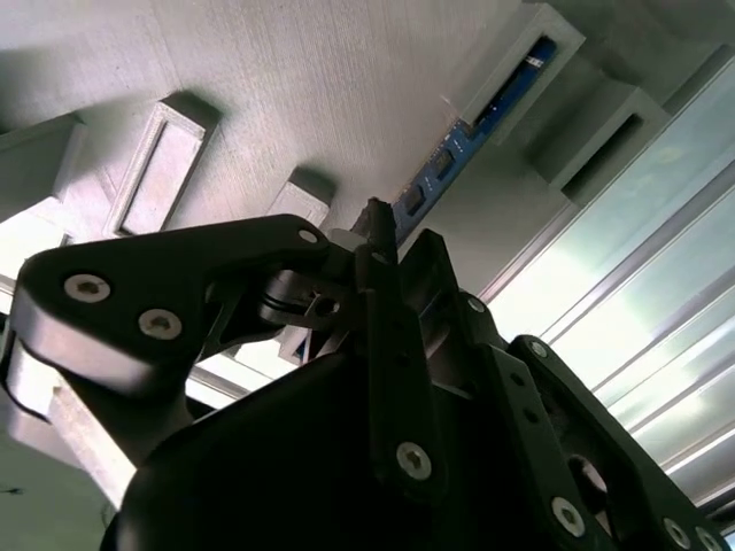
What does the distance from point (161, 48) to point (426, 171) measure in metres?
0.09

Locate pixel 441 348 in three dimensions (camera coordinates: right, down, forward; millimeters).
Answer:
(19, 19, 114)

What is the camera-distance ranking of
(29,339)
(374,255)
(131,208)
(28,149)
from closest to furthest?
(29,339)
(374,255)
(28,149)
(131,208)

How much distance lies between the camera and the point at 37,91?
152 mm

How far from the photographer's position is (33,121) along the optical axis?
15.7 cm

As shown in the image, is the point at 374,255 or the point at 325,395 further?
the point at 374,255

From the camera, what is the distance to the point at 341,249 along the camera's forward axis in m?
0.12

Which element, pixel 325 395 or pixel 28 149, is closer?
pixel 325 395

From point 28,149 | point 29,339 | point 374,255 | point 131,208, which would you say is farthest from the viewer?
point 131,208

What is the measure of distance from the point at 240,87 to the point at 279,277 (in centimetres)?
8.0

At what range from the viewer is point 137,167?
152mm

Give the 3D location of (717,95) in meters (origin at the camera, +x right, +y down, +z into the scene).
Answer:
(0.120, -0.060, 0.154)

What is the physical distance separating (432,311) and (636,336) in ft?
0.44

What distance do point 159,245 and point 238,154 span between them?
0.08 m

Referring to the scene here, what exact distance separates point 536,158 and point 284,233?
9.6 centimetres

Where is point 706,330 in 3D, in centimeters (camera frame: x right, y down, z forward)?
(15.5, 2.7, 20.4)

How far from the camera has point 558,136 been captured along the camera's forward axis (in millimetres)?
150

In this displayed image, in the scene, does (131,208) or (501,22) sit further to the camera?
(131,208)

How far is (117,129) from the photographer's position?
157mm

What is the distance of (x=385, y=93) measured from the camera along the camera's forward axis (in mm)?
150

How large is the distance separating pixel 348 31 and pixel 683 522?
147 millimetres

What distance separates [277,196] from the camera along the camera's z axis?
0.529 ft

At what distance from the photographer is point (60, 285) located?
0.07 meters
